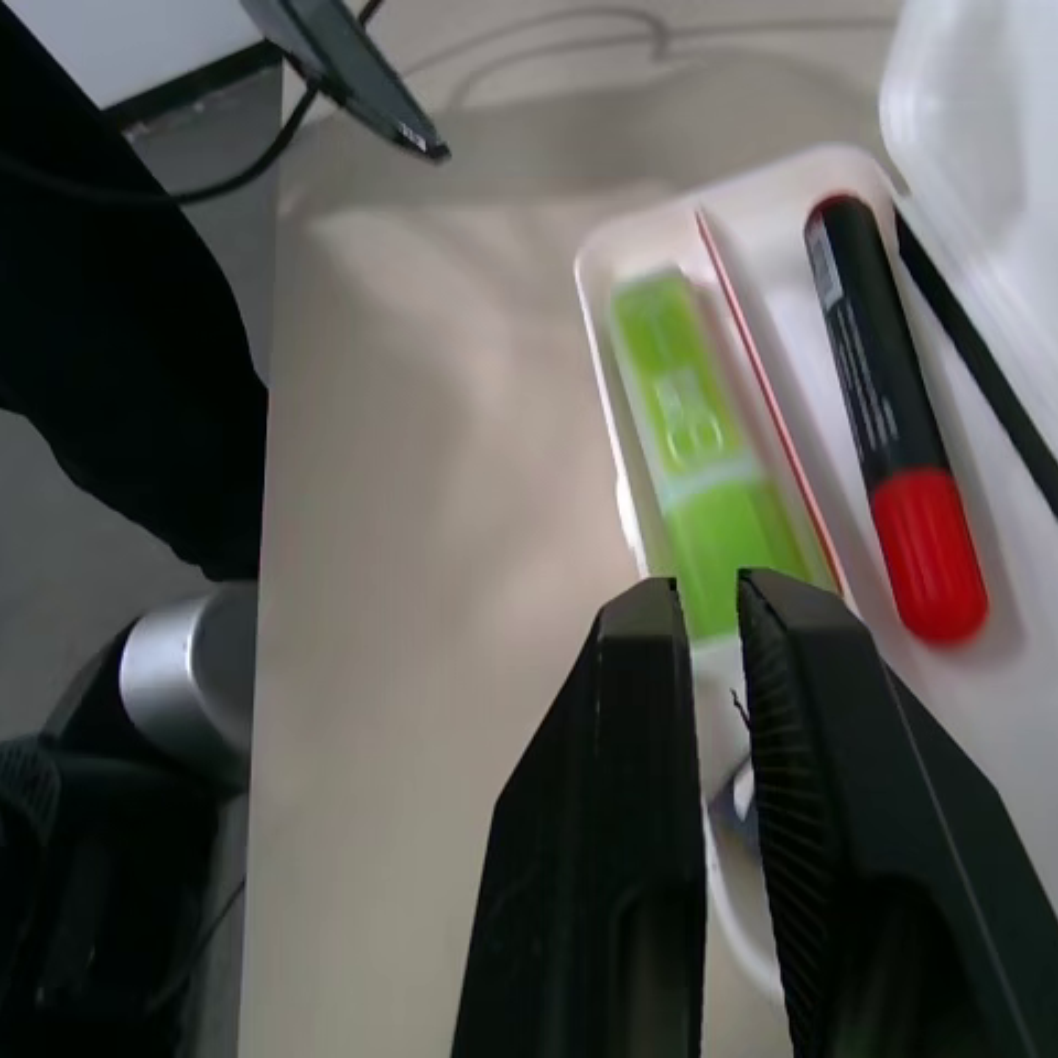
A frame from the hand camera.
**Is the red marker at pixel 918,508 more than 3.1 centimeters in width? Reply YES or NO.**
NO

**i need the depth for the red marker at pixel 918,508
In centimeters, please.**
16.0 centimeters

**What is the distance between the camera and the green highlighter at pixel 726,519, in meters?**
0.169 meters

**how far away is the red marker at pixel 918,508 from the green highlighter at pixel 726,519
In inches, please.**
1.4 inches

